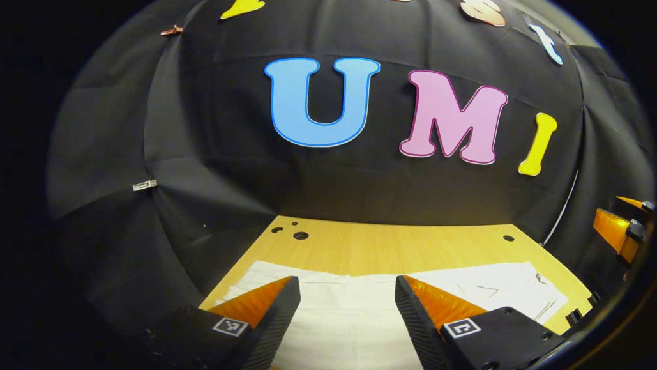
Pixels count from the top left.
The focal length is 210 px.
(1) The spot at column 481, row 213 — depth?
A. 69.4 cm B. 149.0 cm C. 32.3 cm D. 15.0 cm
Solution: A. 69.4 cm
(2) Estimate the camera's range to the spot at column 390, row 53.
A. 85.4 cm B. 46.0 cm C. 13.3 cm D. 24.7 cm
Solution: B. 46.0 cm
(3) At what distance from the camera does the spot at column 483, row 185 appear?
A. 62.9 cm B. 44.5 cm
Solution: A. 62.9 cm
(4) Has the spot at column 497, row 139 got more than 30 cm of space between it and the camera?
A. Yes B. No
Solution: A. Yes
(5) How much farther away does the spot at column 451, row 192 sit than the spot at column 345, row 64?
A. 37.0 cm B. 17.4 cm
Solution: B. 17.4 cm
(6) From this vantage point, how far off is the spot at column 299, row 170?
A. 33.5 cm B. 70.0 cm C. 16.1 cm D. 145.9 cm
Solution: B. 70.0 cm
